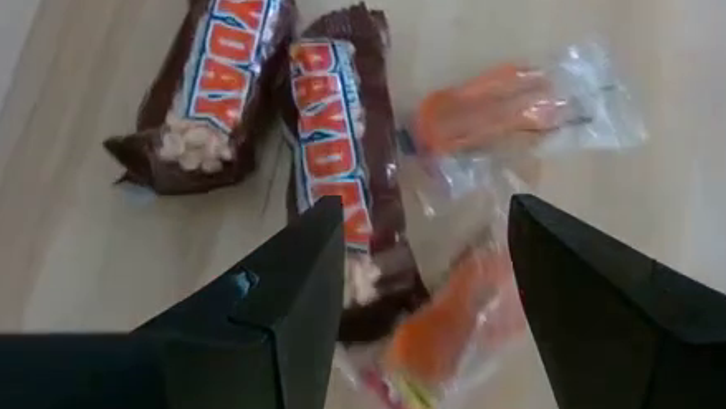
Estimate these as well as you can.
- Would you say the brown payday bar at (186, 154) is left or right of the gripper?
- left
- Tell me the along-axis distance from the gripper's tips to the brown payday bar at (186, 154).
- approx. 3.2 cm
